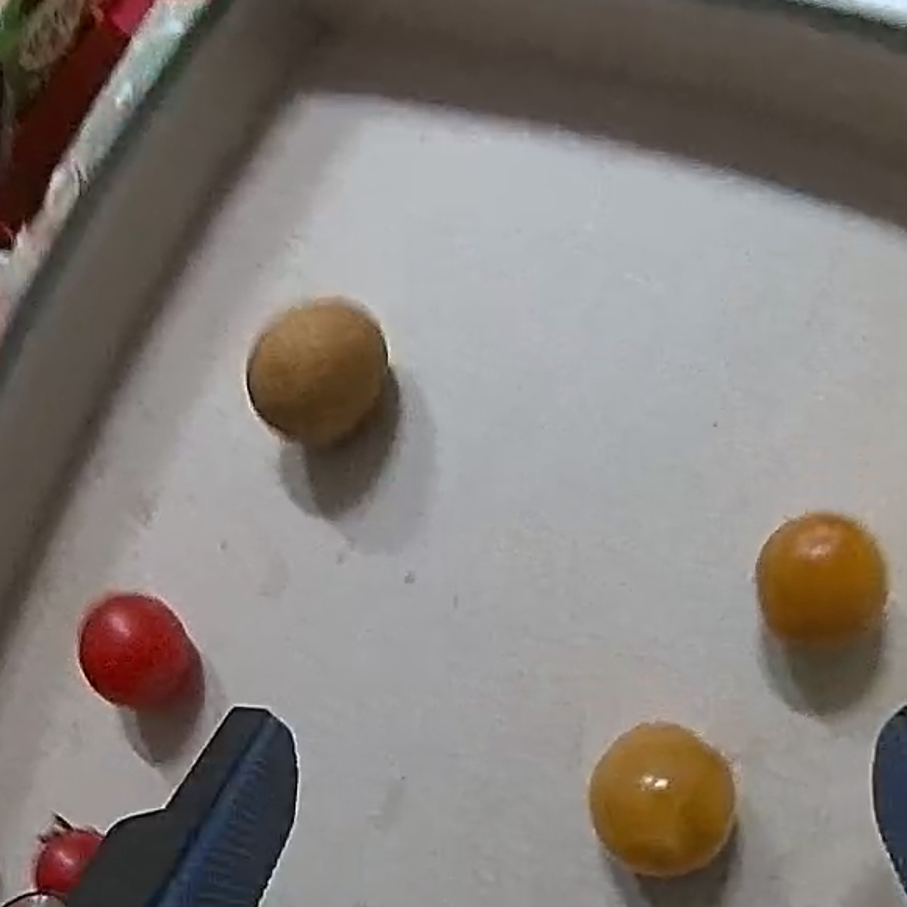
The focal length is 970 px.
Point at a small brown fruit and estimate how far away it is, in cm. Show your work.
Pixel: (322, 357)
Opposite edges: (267, 423), (372, 318)
Size in the image = √((372 - 267)² + (423 - 318)²) = 148 px
Actual size ≈ 2.7 cm
Depth = focal length × actual size / size in the image = 970 × 2.7 / 148 = 17.7 cm
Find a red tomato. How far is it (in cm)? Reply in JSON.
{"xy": [139, 660], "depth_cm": 16.5}
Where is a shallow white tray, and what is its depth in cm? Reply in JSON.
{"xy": [696, 265], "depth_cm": 17.9}
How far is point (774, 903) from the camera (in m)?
0.145
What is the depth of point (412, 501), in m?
0.178
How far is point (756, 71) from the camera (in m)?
0.173
